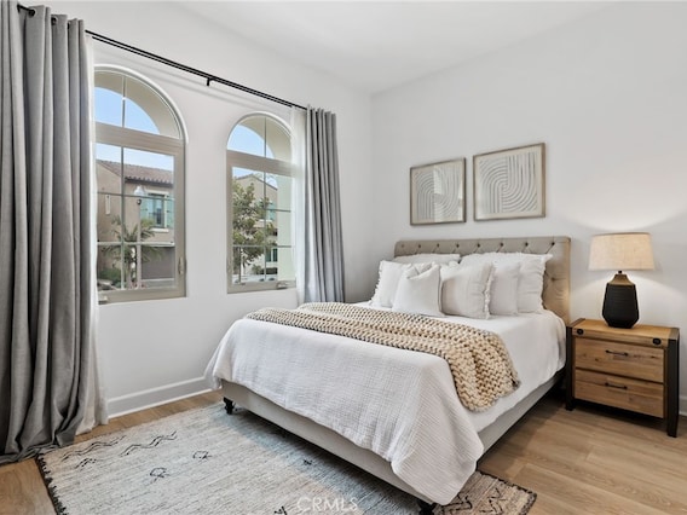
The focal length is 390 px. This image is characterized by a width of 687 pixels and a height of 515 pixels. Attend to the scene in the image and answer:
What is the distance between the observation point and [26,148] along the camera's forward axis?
2138 millimetres

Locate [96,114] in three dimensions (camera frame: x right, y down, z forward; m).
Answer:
(-1.64, -0.95, 2.56)

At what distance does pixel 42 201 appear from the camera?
216cm

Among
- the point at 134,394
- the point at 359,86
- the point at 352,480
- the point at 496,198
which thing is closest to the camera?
the point at 352,480

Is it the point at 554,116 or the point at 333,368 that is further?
the point at 554,116

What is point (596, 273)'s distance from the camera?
2.92m

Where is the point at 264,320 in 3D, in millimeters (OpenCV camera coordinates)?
(-507, 406, 2471)

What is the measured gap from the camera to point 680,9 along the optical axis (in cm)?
258

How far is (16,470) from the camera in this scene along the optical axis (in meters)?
1.94

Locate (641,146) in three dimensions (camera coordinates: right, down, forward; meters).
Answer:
(2.11, -0.78, 2.73)

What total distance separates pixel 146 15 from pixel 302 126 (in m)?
1.45

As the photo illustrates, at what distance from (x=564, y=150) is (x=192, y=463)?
11.0 feet

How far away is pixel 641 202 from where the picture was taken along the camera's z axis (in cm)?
273

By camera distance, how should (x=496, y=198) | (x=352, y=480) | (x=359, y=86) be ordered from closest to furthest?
1. (x=352, y=480)
2. (x=496, y=198)
3. (x=359, y=86)

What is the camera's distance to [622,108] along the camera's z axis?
110 inches

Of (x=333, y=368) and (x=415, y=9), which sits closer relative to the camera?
(x=333, y=368)

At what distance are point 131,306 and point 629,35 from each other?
158 inches

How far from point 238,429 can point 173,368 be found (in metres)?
0.83

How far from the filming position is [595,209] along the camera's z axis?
9.61 ft

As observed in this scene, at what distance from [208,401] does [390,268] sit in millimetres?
1720

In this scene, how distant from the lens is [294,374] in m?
2.06

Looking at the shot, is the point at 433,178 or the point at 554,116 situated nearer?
the point at 554,116

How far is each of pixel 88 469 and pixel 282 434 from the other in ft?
3.23
